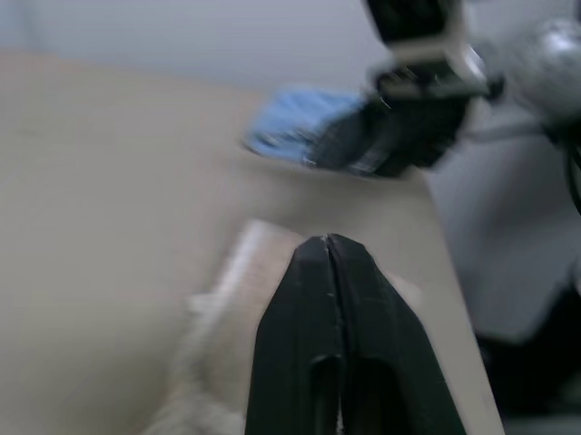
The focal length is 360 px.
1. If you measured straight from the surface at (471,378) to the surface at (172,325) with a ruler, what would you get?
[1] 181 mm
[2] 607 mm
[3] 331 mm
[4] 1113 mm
1
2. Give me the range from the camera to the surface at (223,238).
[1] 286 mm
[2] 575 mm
1
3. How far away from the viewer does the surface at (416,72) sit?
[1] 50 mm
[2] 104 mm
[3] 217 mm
3
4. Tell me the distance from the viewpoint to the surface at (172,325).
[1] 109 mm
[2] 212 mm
2
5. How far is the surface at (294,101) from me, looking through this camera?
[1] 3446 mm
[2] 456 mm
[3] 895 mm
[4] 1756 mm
2
